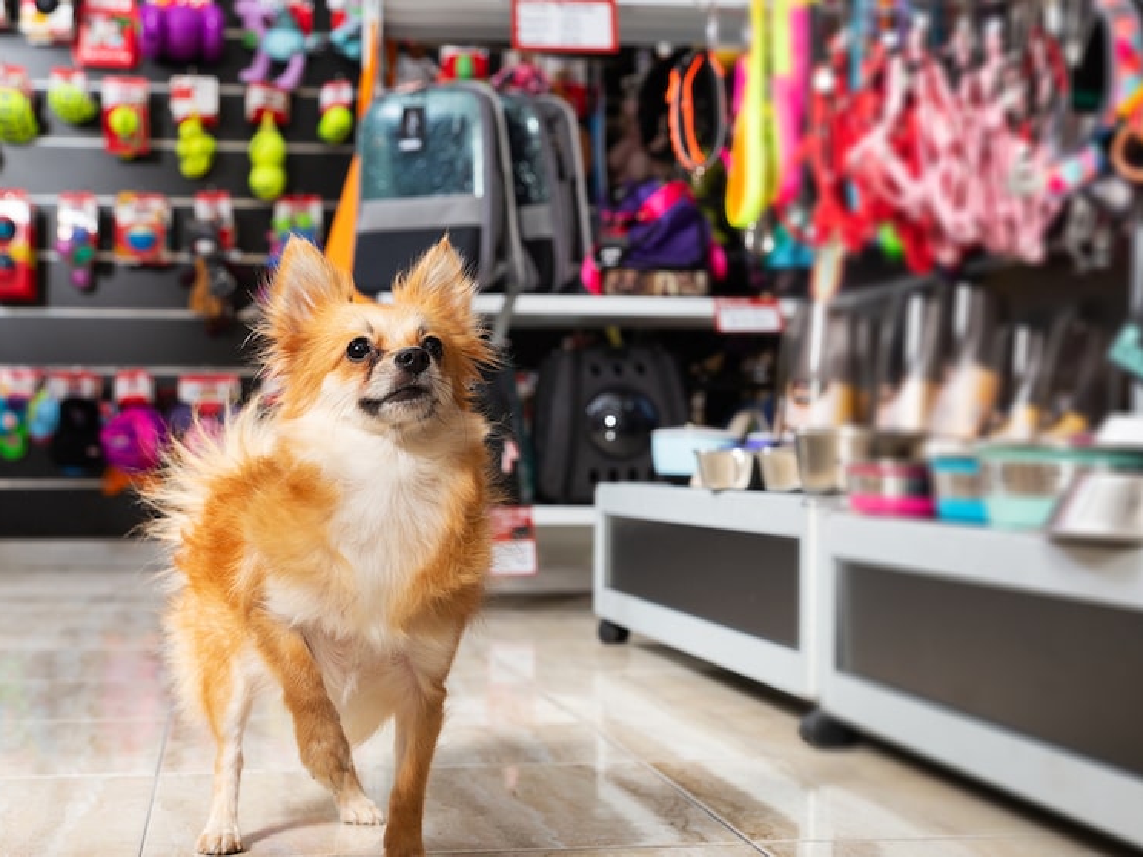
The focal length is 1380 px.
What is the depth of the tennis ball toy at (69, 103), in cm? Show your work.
Opposite edges: (47, 104), (98, 104)
True size ≈ 24.3 cm
Apparent size = 98 - 47 = 51 px
Depth = focal length × true size / apparent size = 1380 × 24.3 / 51 = 657.5 cm
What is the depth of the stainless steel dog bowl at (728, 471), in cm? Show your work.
Opposite edges: (697, 469), (754, 469)
True size ≈ 12.1 cm
Apparent size = 754 - 697 = 57 px
Depth = focal length × true size / apparent size = 1380 × 12.1 / 57 = 292.9 cm
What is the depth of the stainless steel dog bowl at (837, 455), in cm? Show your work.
Opposite edges: (794, 445), (871, 445)
True size ≈ 9.7 cm
Apparent size = 871 - 794 = 77 px
Depth = focal length × true size / apparent size = 1380 × 9.7 / 77 = 173.8 cm
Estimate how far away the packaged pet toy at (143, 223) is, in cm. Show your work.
Opposite edges: (143, 192), (143, 265)
True size ≈ 35.7 cm
Apparent size = 265 - 192 = 73 px
Depth = focal length × true size / apparent size = 1380 × 35.7 / 73 = 674.9 cm
